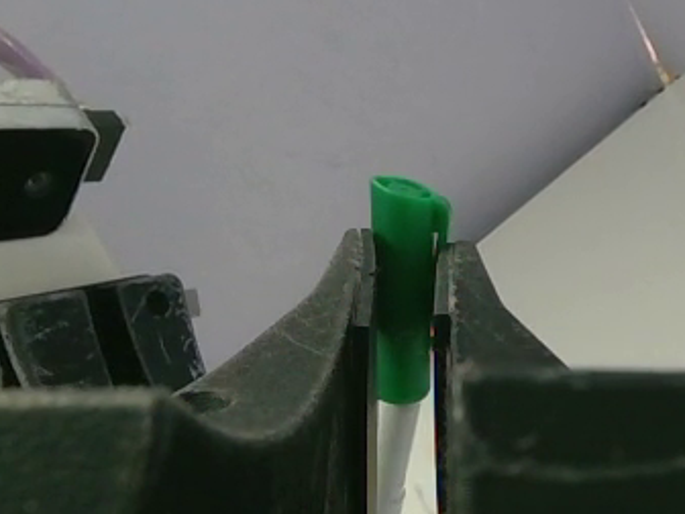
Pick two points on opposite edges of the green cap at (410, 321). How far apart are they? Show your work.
Physical span ≈ 4.2 cm
Edge pixels: (410, 180), (410, 402)
Apparent span = 402 - 180 = 222 px
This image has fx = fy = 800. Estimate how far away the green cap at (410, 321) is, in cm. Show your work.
Depth = focal length * physical span / apparent span = 800 * 4.2 / 222 = 15.1 cm
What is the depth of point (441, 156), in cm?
85.3
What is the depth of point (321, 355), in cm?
8.8
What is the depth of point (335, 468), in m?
0.076
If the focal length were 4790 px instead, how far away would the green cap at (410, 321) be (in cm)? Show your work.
Depth = focal length * physical span / apparent span = 4790 * 4.2 / 222 = 90.6 cm
